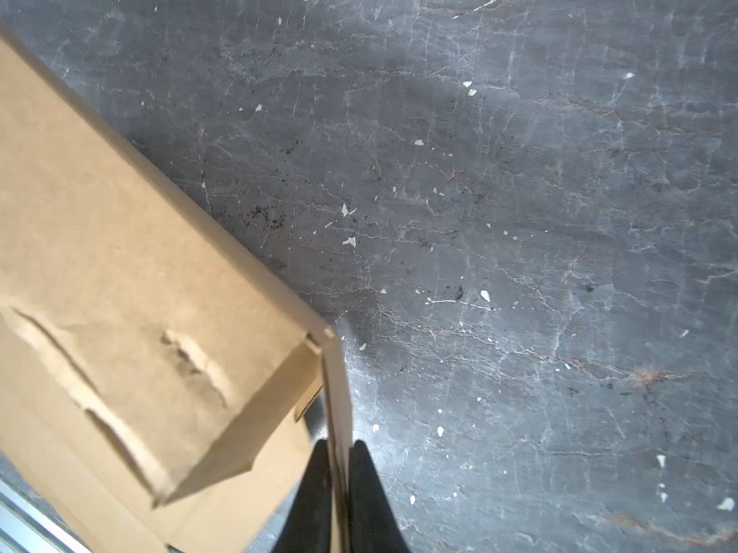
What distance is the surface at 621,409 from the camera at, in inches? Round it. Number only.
10
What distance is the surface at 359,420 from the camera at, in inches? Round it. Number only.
10
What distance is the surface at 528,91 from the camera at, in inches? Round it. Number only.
10
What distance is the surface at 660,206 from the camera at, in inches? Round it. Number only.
9
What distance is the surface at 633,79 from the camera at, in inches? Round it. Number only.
9
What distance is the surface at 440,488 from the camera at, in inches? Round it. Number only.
10
